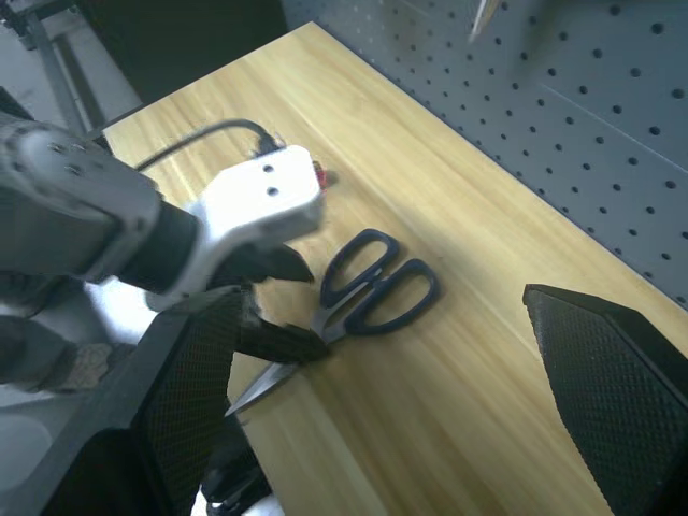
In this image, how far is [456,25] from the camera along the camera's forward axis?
310 mm

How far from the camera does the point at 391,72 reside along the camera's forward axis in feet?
1.415

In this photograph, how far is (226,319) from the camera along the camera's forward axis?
0.093 m

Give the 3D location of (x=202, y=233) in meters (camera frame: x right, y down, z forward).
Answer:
(-0.069, -0.012, 0.215)

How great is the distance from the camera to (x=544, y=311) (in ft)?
0.312

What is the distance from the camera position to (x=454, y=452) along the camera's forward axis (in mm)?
258

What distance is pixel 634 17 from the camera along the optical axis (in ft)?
0.661

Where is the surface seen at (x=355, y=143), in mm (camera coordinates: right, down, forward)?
(16, -109, 404)

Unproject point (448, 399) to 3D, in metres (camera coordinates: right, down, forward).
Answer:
(0.071, 0.092, 0.274)

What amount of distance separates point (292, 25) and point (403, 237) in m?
0.422

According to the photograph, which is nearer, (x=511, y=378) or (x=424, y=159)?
(x=511, y=378)

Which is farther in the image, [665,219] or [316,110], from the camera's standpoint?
[316,110]

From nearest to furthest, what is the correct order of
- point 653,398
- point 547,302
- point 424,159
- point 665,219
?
point 653,398 < point 547,302 < point 665,219 < point 424,159

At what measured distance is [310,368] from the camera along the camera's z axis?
0.298m

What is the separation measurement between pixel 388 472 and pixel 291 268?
14.5cm

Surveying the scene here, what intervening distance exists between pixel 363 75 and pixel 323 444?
1.204 ft

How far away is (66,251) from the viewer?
181mm

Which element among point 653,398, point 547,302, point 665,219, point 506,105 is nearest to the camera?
point 653,398

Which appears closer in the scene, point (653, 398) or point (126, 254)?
point (653, 398)

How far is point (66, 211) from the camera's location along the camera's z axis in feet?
0.560

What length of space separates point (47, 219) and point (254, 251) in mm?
95

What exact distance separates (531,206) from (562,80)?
0.105 m

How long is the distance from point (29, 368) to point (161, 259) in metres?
0.869
